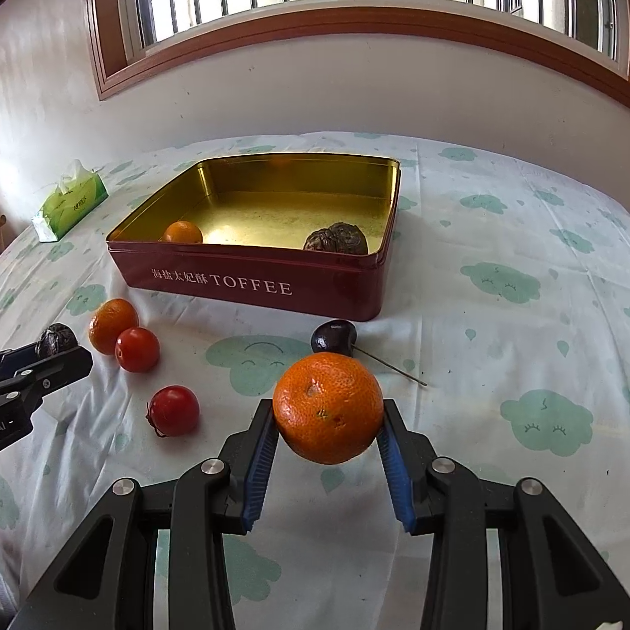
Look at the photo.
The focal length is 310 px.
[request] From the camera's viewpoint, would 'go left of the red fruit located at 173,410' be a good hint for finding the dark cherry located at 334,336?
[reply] no
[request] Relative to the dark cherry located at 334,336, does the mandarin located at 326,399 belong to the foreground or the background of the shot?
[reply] the foreground
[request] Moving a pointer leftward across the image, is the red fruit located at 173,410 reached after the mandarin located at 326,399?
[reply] yes
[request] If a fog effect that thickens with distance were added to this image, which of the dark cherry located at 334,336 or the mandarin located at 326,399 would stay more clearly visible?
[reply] the mandarin
